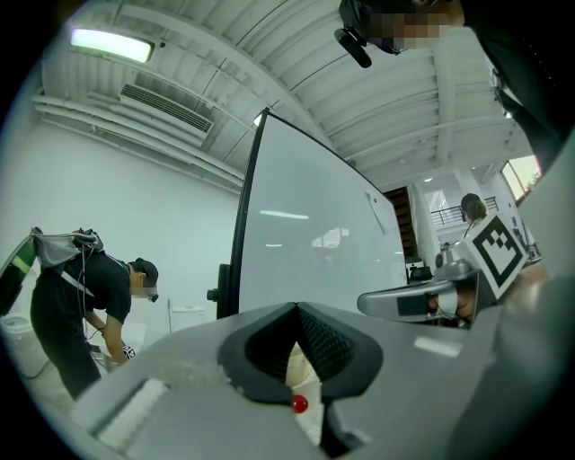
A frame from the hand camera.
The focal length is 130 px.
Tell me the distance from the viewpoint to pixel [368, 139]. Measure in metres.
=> Approximately 1.394 m.
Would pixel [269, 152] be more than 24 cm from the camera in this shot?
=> Yes.
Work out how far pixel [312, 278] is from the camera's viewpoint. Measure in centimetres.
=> Approximately 33.7 cm.
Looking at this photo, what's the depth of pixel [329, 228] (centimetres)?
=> Approximately 42.3 cm.
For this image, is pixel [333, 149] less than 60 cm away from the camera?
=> No.
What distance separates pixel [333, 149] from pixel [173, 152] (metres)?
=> Approximately 2.011 m.
